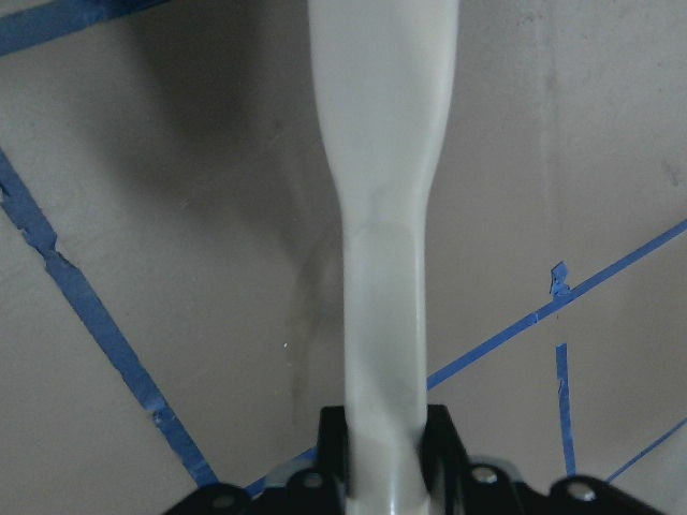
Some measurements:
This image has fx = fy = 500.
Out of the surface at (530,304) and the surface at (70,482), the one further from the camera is the surface at (530,304).
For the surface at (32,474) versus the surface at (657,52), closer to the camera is the surface at (32,474).
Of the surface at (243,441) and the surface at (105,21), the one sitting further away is the surface at (243,441).
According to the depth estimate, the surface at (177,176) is 19.6 cm from the camera.
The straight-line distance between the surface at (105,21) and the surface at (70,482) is 19.6 cm.
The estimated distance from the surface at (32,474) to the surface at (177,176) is 14.7 cm.
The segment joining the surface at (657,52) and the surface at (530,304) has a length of 16.3 cm.
